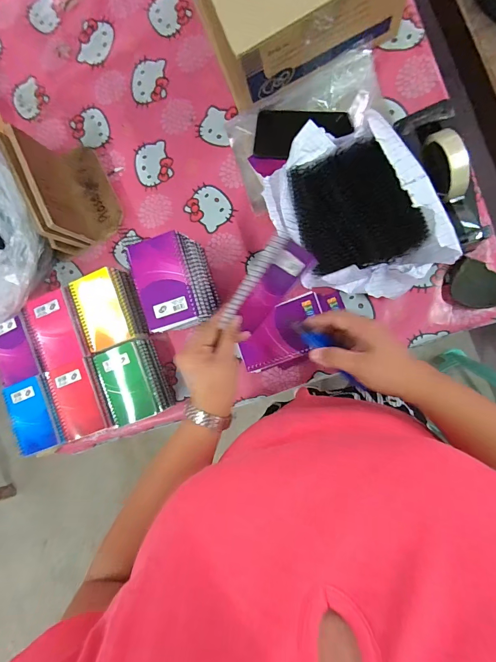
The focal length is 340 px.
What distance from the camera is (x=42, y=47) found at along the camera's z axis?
655 millimetres

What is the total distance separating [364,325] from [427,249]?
0.221 m

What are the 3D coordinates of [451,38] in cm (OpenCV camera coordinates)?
(52.6, -75.7, 87.1)

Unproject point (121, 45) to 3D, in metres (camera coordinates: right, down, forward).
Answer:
(-0.238, -0.538, 0.635)

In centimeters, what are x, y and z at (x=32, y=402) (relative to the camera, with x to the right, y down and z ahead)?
(-39.9, 13.2, 62.2)

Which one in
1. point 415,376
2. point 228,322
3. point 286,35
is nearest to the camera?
point 415,376

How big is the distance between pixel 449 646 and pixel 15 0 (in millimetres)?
1103

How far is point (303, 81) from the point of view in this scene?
1.799 feet

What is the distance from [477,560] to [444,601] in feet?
0.097

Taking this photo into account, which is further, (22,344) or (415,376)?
(22,344)

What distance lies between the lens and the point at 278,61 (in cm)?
50.1

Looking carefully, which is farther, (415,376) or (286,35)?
(286,35)

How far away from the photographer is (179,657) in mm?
171

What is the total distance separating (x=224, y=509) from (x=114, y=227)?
56.9 cm

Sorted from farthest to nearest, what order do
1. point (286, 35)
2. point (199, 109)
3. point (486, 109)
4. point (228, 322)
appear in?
point (486, 109) → point (199, 109) → point (286, 35) → point (228, 322)

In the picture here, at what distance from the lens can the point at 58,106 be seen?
654 mm

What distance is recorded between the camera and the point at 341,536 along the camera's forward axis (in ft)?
0.653

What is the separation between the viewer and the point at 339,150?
1.633 ft

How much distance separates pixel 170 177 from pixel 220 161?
0.100m

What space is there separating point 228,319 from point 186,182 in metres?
0.352

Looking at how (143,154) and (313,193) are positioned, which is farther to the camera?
(143,154)

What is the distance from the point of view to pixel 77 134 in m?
0.652

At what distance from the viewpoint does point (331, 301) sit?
52.4 cm
